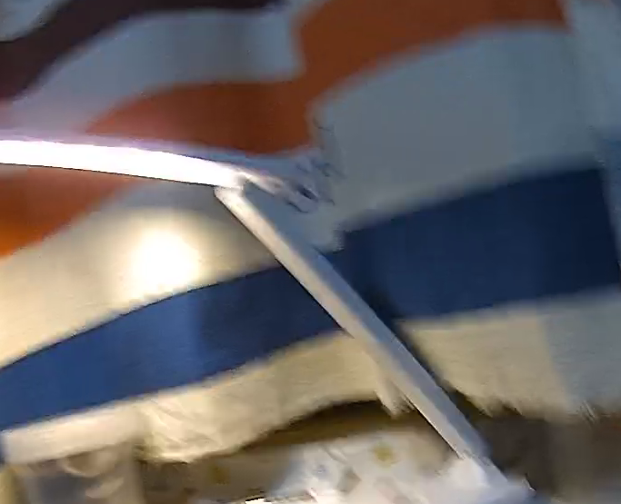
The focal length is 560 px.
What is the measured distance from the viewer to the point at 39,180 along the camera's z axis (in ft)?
1.336

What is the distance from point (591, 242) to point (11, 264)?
0.397 meters

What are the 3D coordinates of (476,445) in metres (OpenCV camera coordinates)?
(0.102, 0.116, 0.315)

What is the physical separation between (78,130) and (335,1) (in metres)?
0.207

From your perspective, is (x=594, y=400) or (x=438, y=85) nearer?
(x=594, y=400)

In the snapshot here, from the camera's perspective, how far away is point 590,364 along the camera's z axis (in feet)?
0.772

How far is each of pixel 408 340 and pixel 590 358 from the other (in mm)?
108

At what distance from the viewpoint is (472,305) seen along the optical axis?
273 mm

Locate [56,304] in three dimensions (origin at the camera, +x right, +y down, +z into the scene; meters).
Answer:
(-0.200, 0.031, 0.409)

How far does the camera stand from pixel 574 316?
240mm

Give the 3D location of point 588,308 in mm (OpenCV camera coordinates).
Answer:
(129, 21, 237)

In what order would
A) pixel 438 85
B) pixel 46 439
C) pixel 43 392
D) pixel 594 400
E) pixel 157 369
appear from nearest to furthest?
pixel 594 400
pixel 438 85
pixel 46 439
pixel 157 369
pixel 43 392

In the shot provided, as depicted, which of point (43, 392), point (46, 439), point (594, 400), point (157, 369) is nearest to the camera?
point (594, 400)

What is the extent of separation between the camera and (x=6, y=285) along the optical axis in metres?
0.392

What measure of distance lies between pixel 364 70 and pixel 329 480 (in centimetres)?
28.3

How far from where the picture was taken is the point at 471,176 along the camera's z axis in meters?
0.268

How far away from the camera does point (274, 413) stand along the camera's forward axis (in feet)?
1.233

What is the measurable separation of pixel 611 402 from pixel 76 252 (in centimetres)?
37.1

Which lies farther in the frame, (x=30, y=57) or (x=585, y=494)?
(x=30, y=57)

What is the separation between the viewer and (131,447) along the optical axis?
0.353 metres

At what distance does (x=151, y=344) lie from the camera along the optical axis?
36.7 centimetres

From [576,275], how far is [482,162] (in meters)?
0.071

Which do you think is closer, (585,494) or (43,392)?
(585,494)
